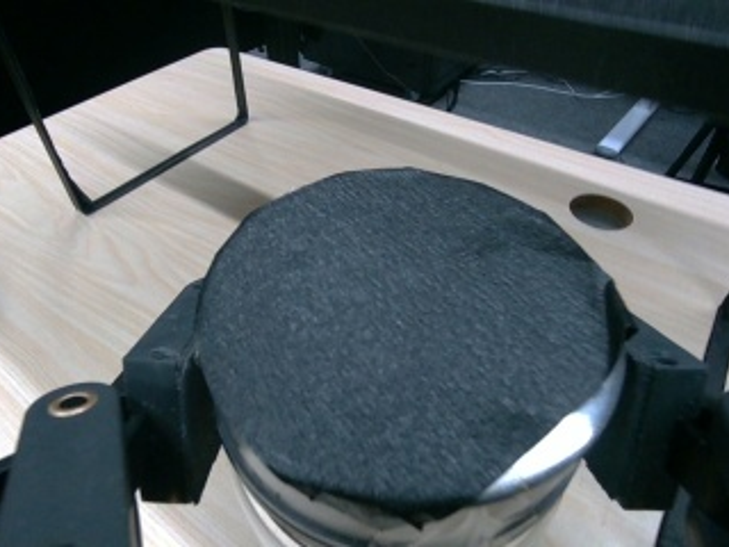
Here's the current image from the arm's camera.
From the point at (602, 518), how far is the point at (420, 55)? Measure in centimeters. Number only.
170.2
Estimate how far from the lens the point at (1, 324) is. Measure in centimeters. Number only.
32.5
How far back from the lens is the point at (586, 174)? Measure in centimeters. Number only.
46.0
